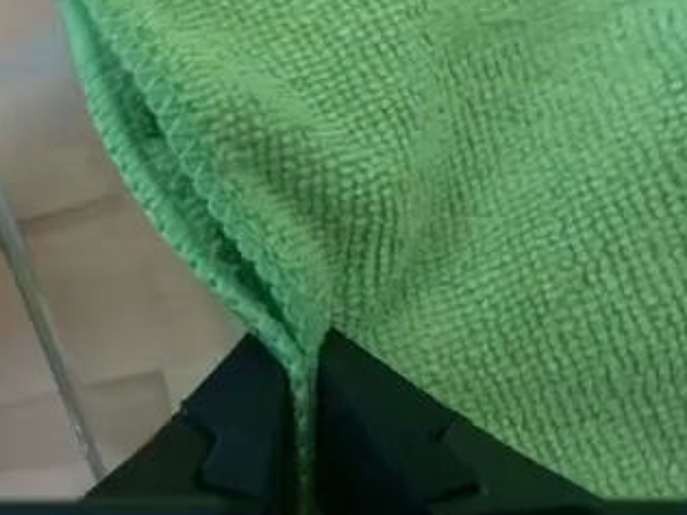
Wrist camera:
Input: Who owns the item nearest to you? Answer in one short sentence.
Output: I can't tell who owns it from a photo.
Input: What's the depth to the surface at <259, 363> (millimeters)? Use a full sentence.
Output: The camera's distance to the surface at <259, 363> comes out to 90 mm.
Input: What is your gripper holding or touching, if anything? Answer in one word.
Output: Cloth
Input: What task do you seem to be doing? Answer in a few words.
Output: Handling or folding a towel
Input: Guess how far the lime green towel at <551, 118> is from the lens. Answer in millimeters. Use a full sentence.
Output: The lime green towel at <551, 118> has a depth from the camera of 151 mm.
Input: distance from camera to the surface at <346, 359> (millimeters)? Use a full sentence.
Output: The distance from the camera to the surface at <346, 359> is 93 mm.
